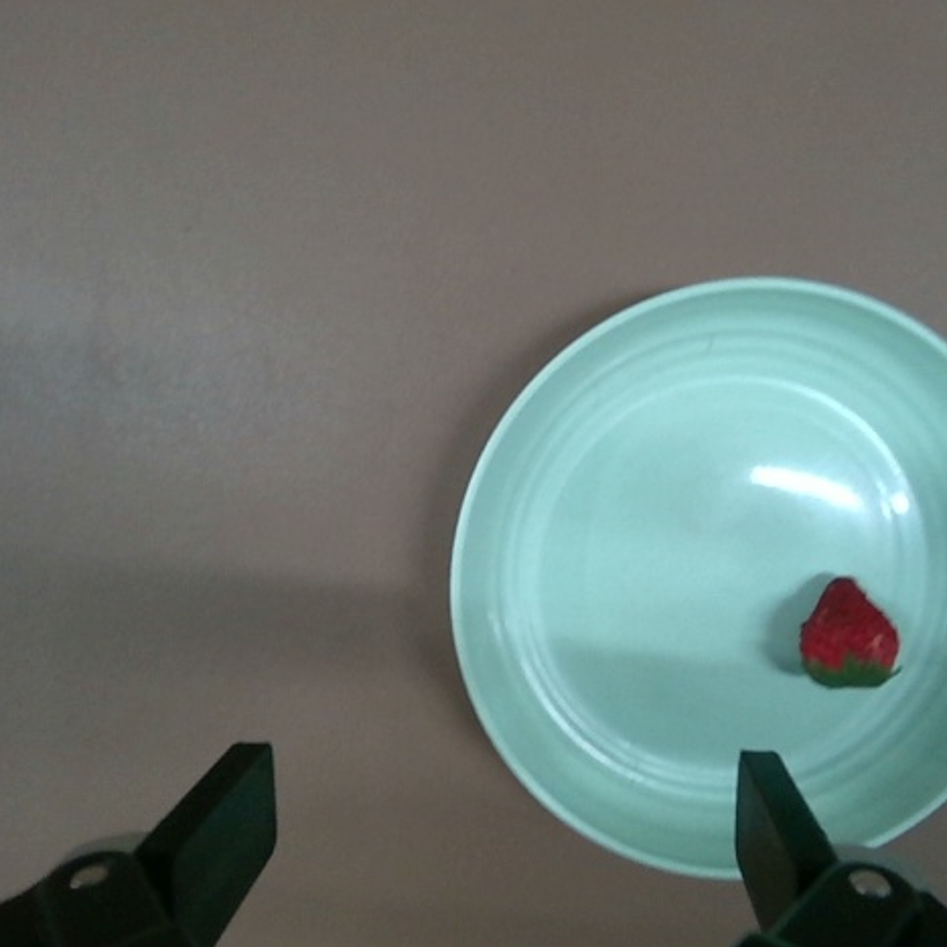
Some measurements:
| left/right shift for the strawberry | right: 4.1 inches |
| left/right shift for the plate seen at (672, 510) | right: 2.0 inches |
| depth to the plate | 10.7 inches |
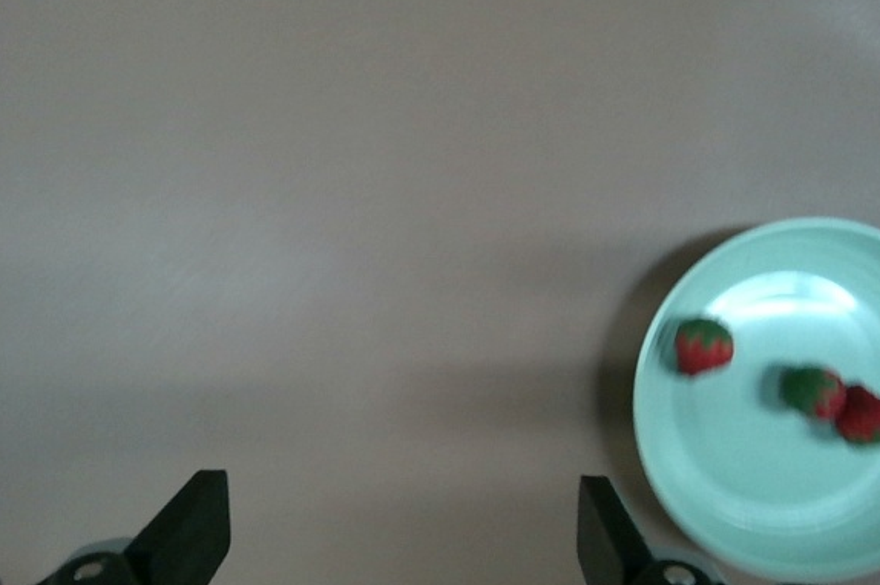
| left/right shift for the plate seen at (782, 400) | right: 8.2 inches |
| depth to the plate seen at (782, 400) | 13.6 inches |
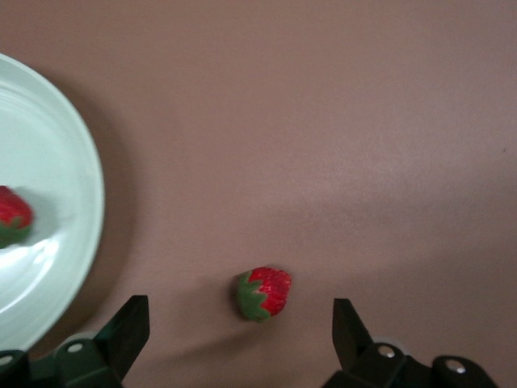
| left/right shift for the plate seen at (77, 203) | left: 4.1 inches |
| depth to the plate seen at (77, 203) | 7.5 inches |
